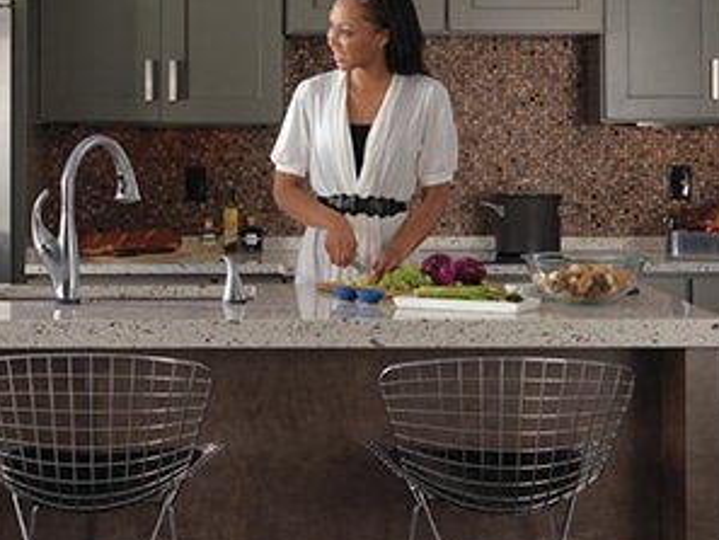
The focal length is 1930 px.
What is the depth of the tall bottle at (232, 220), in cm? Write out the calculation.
Endpoints: (232, 186), (230, 253)
Real size ≈ 22.9 cm
Size in the image = √((232 - 230)² + (253 - 186)²) = 67 px
Depth = focal length · real size / size in the image = 1930 · 22.9 / 67 = 659.7 cm
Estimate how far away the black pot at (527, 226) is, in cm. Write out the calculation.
Endpoints: (482, 204), (561, 204)
Real size ≈ 26.4 cm
Size in the image = 561 - 482 = 79 px
Depth = focal length · real size / size in the image = 1930 · 26.4 / 79 = 645.0 cm
